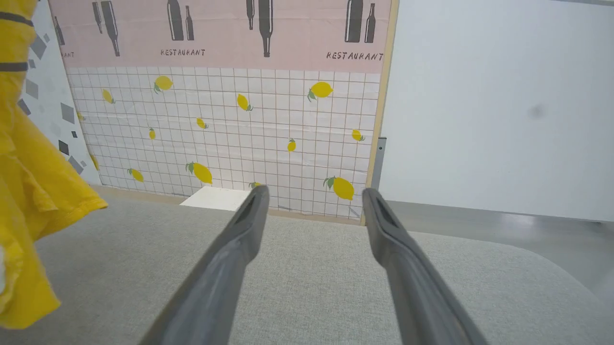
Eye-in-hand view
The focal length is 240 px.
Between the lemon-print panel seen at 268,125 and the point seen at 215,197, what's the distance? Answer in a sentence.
The point seen at 215,197 lies at a distance from the lemon-print panel seen at 268,125 of about 35.4 cm.

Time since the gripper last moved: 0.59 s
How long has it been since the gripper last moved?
It has been 0.59 s since the gripper last moved.

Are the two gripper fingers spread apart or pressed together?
Spread apart

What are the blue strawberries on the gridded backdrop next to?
They're yellow lemons, not blue strawberries

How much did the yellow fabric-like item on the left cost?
Can't tell from the photo

